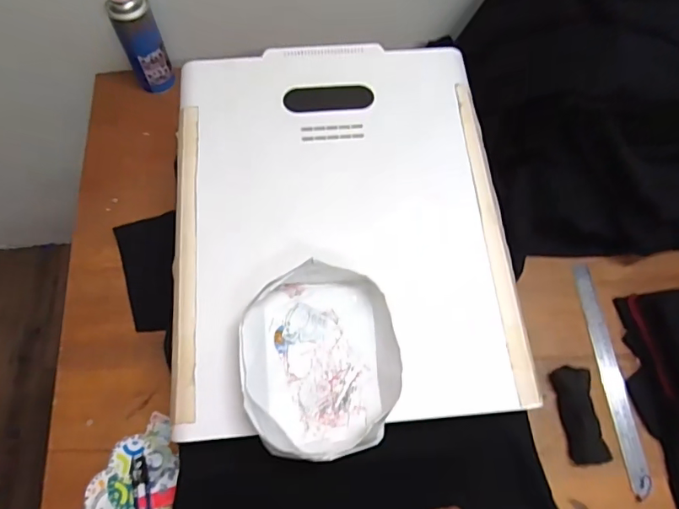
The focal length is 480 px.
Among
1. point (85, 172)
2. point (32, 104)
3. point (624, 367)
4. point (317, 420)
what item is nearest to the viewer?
point (317, 420)

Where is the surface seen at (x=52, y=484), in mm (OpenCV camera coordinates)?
(-367, 295, 616)

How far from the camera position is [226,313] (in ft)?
1.80

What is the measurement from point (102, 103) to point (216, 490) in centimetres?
68.1

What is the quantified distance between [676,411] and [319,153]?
58.7 cm

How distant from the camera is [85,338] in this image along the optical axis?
691 mm

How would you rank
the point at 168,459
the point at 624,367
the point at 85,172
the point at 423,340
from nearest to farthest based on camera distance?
the point at 423,340 → the point at 168,459 → the point at 624,367 → the point at 85,172

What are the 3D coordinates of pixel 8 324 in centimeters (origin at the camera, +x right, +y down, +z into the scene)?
(-101.1, 21.4, 147.0)

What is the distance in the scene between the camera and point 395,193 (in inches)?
24.32

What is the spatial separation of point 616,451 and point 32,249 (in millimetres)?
1636

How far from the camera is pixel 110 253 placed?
0.74 m

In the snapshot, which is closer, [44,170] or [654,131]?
[654,131]

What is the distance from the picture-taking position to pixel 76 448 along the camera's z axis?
0.64 meters

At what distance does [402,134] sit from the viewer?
64.1 centimetres

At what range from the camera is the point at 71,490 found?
2.017ft

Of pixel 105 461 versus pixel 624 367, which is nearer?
pixel 105 461

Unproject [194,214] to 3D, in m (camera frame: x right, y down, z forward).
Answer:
(-0.179, -0.049, 0.595)

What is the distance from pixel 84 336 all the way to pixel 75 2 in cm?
166.4

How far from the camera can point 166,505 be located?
2.020 ft

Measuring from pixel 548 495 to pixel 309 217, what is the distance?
0.46 meters

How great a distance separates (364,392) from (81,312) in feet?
1.48

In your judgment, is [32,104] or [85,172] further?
[32,104]

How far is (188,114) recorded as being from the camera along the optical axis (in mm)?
659
